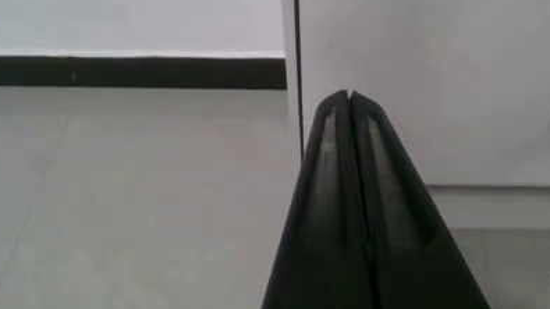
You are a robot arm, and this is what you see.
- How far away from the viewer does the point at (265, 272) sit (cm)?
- Roughly 57.5 cm from the viewpoint.
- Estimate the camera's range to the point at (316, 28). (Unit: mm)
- It's about 314 mm away.
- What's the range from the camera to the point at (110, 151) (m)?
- The point at (110, 151) sits about 0.675 m away.
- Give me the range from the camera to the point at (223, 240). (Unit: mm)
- The camera is 601 mm from the point at (223, 240).
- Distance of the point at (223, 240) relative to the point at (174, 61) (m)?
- It's about 0.267 m.
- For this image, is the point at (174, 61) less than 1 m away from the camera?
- yes
